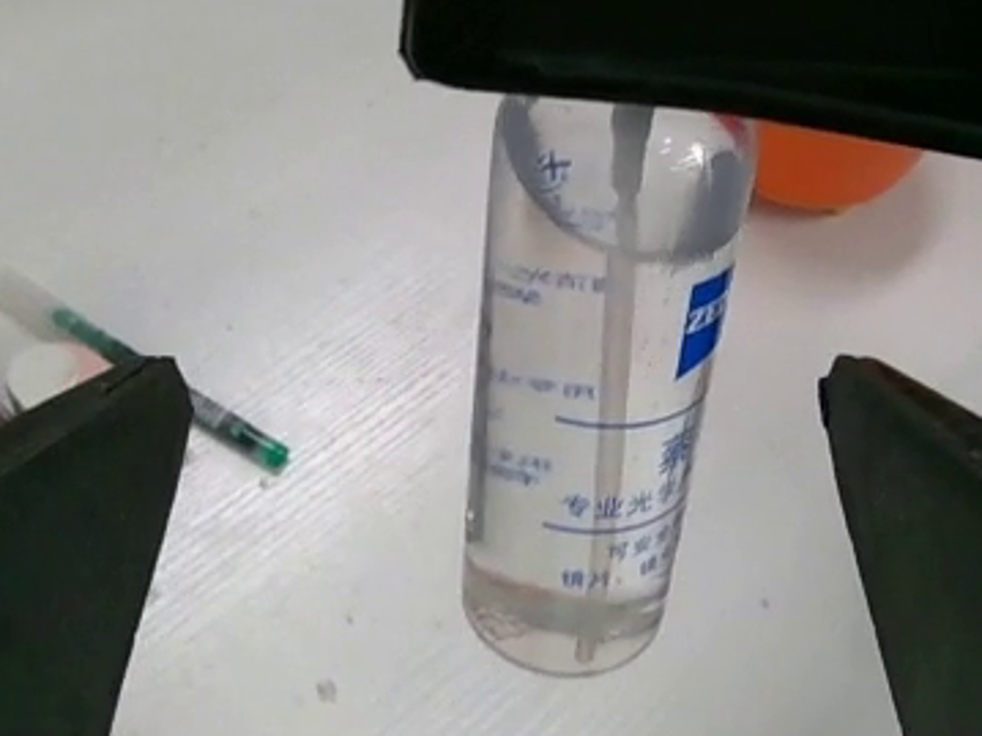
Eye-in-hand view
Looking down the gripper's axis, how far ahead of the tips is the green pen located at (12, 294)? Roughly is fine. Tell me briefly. Approximately 7 inches.
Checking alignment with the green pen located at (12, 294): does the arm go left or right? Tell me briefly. Easy: left.
